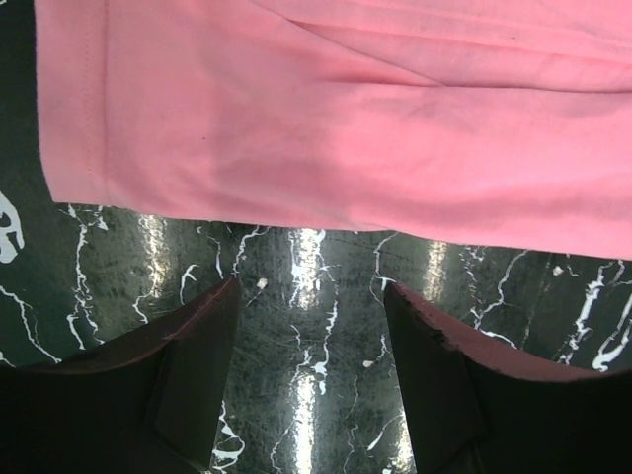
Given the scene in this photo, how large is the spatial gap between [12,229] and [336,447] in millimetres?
236

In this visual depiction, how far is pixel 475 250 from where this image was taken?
23.0 cm

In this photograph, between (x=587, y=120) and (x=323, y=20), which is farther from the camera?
(x=587, y=120)

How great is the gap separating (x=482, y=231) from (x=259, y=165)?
0.125 m

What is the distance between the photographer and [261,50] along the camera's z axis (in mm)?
163

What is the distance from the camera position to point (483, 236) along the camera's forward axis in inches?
8.31

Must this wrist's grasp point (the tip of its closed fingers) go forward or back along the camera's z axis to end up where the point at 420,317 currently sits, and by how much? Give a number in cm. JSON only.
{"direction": "back", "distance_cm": 4.3}

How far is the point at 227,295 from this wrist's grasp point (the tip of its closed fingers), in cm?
3.5

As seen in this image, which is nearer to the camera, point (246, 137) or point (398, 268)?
point (246, 137)

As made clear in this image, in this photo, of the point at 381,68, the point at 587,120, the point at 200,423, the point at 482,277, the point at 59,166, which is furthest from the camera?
the point at 482,277

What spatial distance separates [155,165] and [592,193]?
23.6 centimetres

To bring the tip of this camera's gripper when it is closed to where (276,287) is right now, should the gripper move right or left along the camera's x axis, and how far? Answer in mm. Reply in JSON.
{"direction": "left", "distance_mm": 21}

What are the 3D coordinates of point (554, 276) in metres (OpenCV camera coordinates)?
(0.154, 0.023, 0.248)

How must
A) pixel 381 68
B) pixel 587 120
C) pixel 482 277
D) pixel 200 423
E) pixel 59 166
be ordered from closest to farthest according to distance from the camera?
pixel 200 423 → pixel 59 166 → pixel 381 68 → pixel 587 120 → pixel 482 277

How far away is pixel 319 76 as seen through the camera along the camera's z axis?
0.560ft

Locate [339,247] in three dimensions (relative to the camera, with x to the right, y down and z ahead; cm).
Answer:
(1.2, 0.4, 21.2)

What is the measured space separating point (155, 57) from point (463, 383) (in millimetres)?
162

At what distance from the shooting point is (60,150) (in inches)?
5.86

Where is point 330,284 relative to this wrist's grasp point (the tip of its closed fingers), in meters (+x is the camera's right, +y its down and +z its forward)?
(0.009, 0.006, 0.071)

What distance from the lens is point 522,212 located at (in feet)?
0.704

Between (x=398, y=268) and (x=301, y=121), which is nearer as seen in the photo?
(x=301, y=121)

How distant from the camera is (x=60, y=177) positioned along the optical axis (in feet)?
0.507

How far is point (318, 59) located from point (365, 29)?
0.025m

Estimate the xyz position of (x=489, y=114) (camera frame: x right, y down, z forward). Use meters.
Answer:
(0.086, -0.063, 0.191)

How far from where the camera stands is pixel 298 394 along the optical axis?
246 millimetres

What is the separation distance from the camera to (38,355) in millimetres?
203
